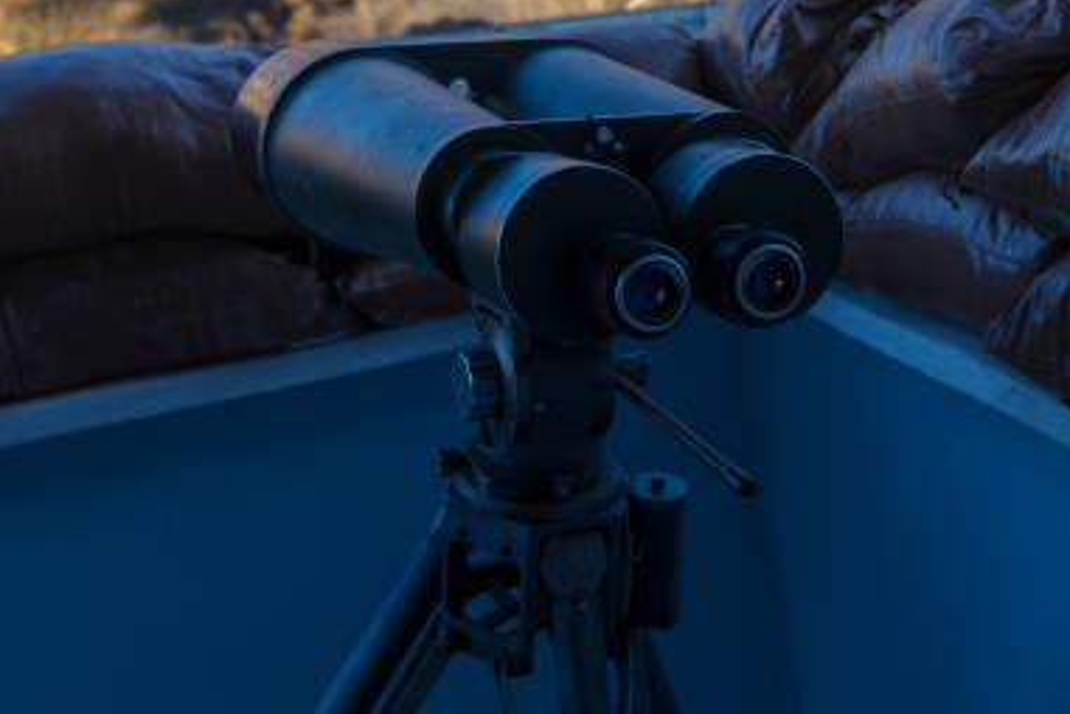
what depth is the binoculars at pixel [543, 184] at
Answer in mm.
1186

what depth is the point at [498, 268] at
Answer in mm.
1180

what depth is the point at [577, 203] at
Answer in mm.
1198

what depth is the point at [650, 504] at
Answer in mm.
1401

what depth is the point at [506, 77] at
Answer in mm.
1481

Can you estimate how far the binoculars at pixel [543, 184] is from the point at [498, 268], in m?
0.053

